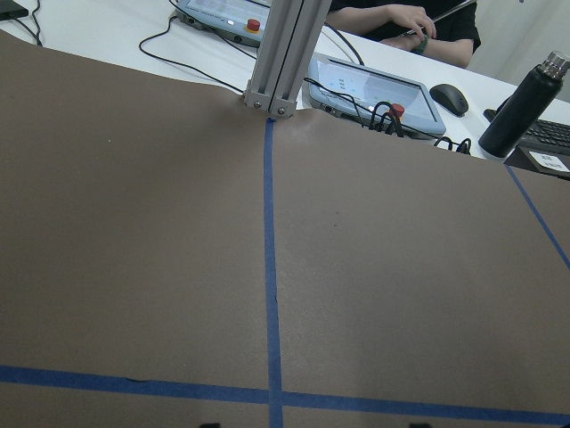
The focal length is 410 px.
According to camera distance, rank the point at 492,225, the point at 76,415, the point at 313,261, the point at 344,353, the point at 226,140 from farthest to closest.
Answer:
the point at 492,225
the point at 226,140
the point at 313,261
the point at 344,353
the point at 76,415

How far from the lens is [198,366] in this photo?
0.968ft

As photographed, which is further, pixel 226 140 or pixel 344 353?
pixel 226 140

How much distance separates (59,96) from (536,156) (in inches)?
32.75

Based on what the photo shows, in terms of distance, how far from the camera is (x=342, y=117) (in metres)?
0.837

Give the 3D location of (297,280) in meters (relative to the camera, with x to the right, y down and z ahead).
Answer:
(0.011, 0.059, 0.376)

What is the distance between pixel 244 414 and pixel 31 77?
430 millimetres

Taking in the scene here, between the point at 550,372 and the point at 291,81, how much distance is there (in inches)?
16.68

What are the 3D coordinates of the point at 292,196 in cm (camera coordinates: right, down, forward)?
(0.8, -2.1, 45.5)

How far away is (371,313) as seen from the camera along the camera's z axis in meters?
0.376

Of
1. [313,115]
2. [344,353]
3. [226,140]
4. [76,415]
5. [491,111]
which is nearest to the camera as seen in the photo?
[76,415]

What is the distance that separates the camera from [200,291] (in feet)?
1.112

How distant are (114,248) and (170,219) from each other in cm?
5.8

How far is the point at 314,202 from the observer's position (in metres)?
0.459

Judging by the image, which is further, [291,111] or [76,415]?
[291,111]

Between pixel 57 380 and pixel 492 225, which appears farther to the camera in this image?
pixel 492 225

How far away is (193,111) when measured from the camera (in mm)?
509

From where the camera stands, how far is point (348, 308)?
0.371 metres

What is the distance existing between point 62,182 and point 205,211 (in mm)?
130

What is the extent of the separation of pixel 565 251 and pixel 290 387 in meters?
0.444

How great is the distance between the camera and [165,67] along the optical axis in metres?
0.774

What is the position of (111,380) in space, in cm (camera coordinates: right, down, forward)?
(-11.4, 10.8, 27.2)

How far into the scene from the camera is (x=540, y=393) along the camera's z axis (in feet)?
1.211
